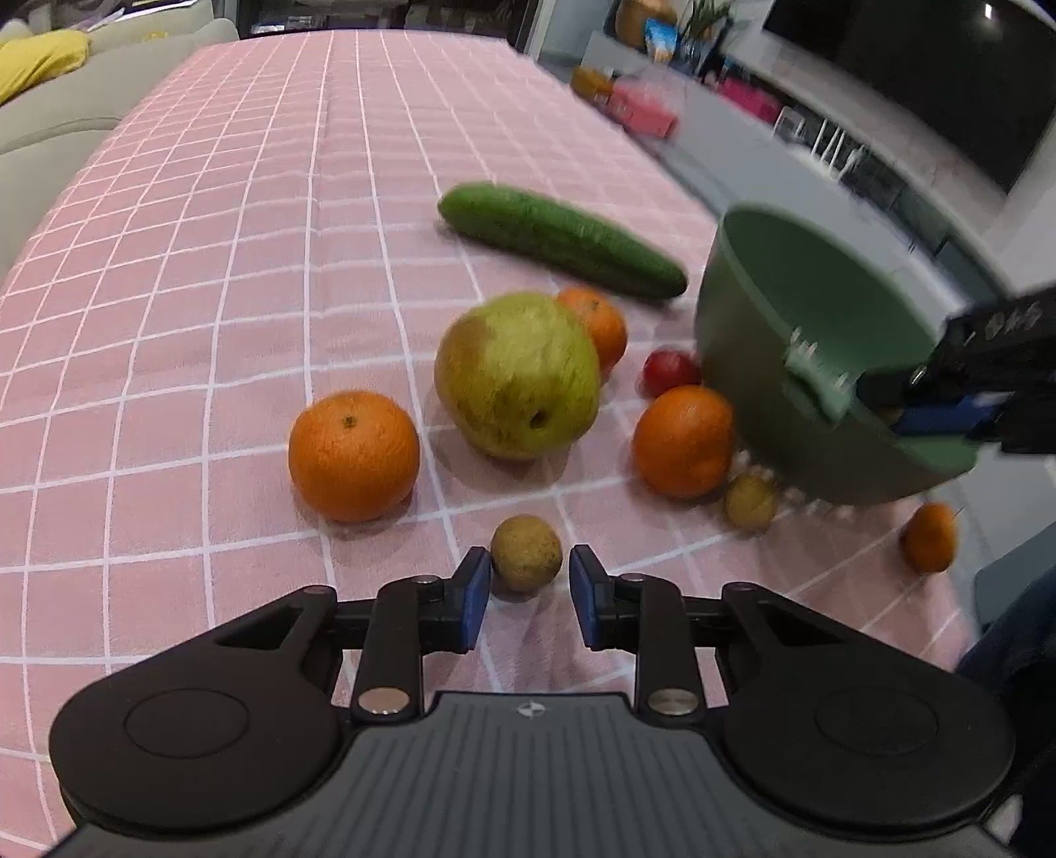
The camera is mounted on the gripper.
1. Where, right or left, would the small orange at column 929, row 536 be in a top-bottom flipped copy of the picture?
Right
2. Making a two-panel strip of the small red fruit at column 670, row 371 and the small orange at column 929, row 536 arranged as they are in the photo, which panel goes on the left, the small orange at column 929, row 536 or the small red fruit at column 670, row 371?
The small red fruit
